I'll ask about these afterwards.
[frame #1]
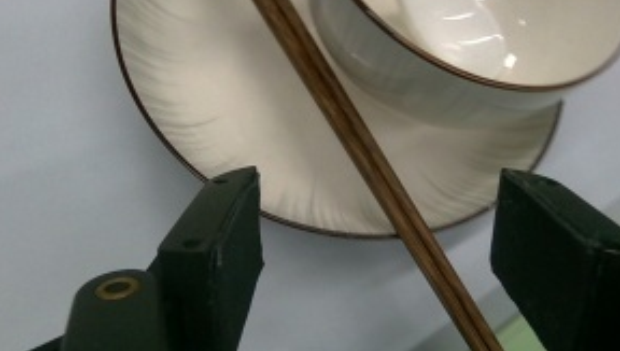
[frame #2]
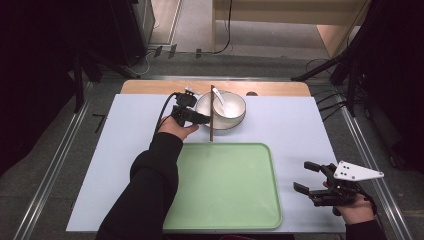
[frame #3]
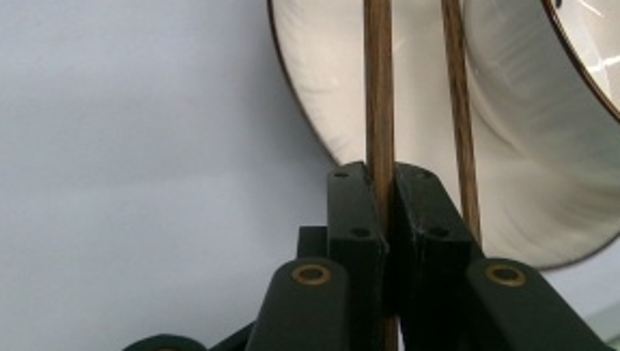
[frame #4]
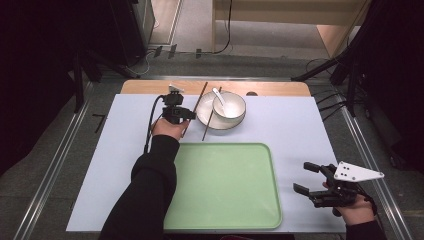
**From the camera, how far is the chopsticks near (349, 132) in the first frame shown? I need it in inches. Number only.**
6.2

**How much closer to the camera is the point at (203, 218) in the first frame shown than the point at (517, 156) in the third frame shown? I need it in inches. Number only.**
4.4

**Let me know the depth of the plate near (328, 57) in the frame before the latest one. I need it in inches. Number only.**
7.0

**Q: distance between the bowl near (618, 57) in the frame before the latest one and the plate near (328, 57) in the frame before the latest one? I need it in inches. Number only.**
4.8

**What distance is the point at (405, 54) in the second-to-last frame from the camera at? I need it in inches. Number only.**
7.6

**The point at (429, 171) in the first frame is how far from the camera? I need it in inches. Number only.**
7.4

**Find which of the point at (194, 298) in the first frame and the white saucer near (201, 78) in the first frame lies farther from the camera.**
white saucer near (201, 78) in the first frame

